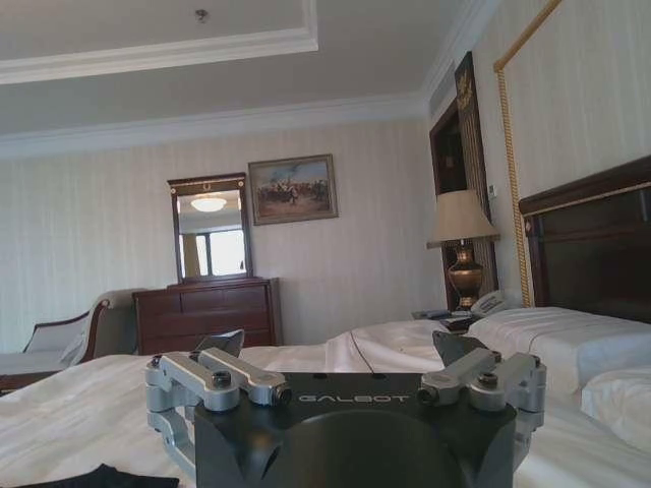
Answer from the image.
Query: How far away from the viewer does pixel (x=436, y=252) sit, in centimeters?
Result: 366.1
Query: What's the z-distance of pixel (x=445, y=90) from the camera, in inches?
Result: 124.2
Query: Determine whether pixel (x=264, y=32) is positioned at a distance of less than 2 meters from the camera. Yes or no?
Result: no
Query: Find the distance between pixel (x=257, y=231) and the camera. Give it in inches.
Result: 146.1
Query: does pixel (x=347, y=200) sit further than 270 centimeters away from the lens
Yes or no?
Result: yes
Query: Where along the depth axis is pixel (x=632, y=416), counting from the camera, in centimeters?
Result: 72.3
